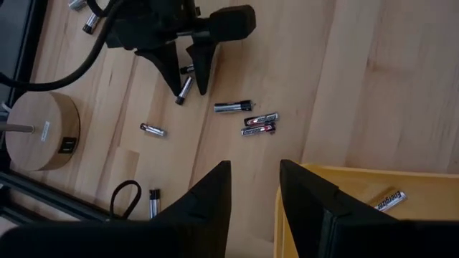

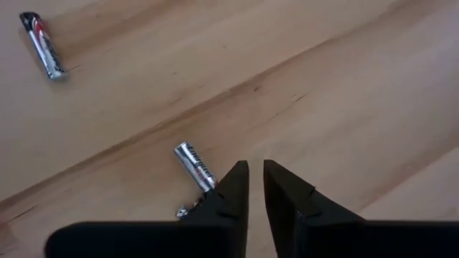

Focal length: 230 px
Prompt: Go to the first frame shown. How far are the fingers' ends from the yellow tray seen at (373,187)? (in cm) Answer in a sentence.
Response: It measures 20.5 centimeters.

